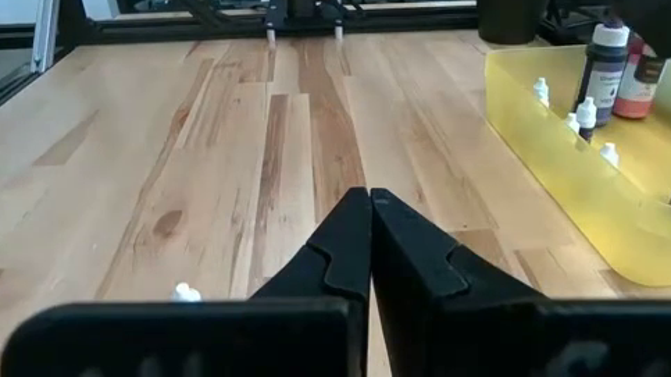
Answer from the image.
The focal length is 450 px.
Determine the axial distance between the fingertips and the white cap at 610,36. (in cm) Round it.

32 centimetres

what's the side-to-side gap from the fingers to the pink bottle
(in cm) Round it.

right by 29 centimetres

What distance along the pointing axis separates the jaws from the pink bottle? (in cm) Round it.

32 centimetres

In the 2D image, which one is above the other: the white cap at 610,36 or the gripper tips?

the white cap at 610,36

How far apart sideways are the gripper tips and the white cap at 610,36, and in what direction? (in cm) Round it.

right by 25 centimetres

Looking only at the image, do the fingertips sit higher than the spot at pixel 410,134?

no

